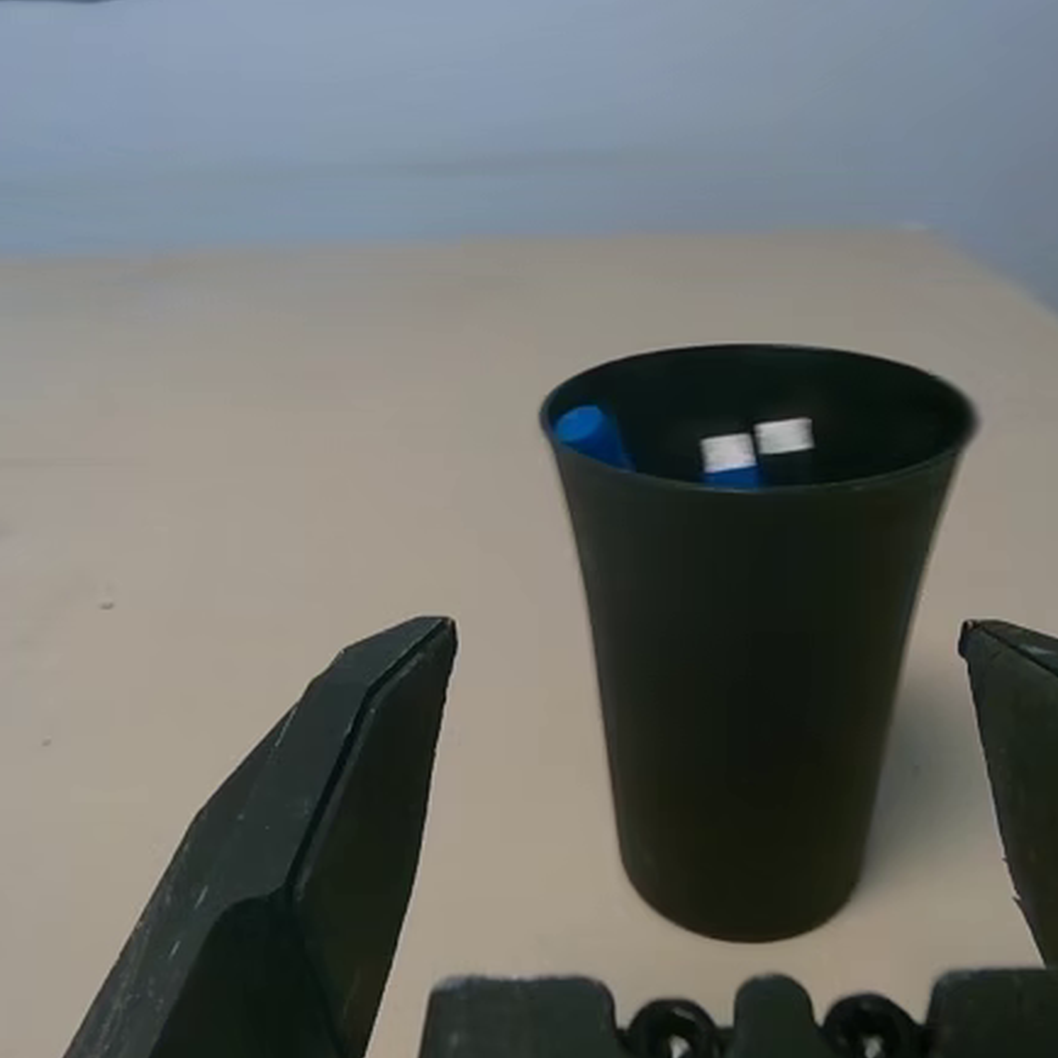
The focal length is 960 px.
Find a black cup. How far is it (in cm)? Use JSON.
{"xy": [759, 632], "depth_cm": 16.8}
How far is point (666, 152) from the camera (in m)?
1.332
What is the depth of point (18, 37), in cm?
126.8
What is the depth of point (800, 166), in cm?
133.8
